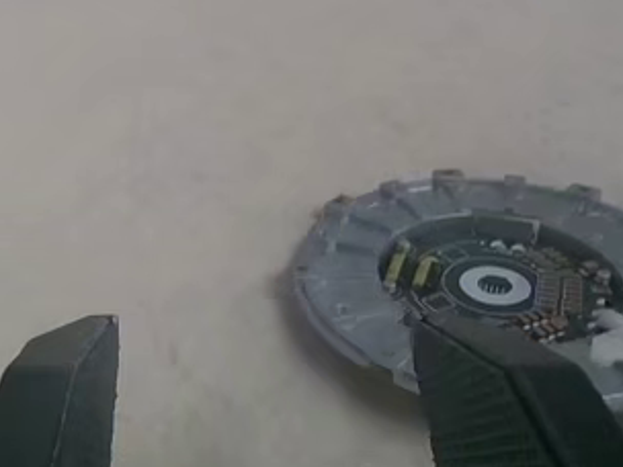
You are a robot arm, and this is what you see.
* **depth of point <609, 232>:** 19 centimetres.
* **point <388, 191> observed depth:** 20 centimetres.
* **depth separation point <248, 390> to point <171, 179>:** 4 centimetres.
